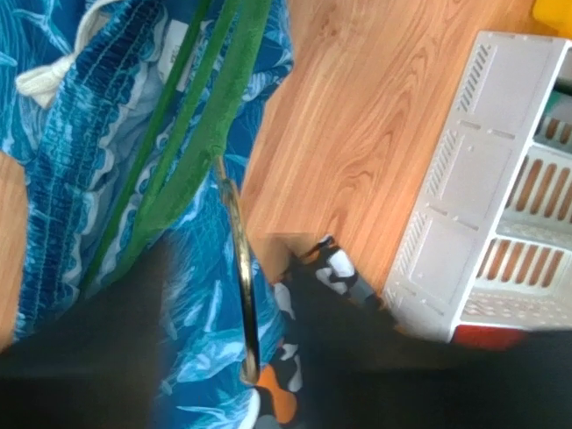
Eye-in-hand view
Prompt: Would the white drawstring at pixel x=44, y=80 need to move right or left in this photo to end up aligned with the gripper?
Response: Right.

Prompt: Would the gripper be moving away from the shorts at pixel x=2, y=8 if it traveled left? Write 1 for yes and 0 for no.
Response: 0

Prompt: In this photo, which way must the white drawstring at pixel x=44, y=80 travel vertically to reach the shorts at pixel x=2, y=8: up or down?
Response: Up.

